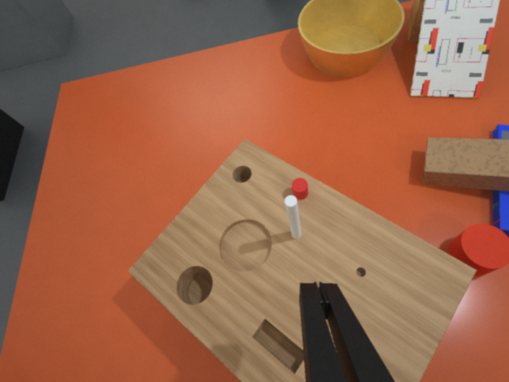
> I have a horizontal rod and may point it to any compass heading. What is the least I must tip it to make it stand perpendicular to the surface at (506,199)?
approximately 90 deg
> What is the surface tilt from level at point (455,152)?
approximately 11 deg
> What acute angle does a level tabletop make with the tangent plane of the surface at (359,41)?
approximately 0 deg
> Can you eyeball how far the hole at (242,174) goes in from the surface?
approximately 2 centimetres
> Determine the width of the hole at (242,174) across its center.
approximately 2 centimetres
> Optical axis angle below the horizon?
approximately 62 deg
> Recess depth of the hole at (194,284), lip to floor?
approximately 3 centimetres
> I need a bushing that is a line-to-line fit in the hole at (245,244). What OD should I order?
approximately 4 centimetres
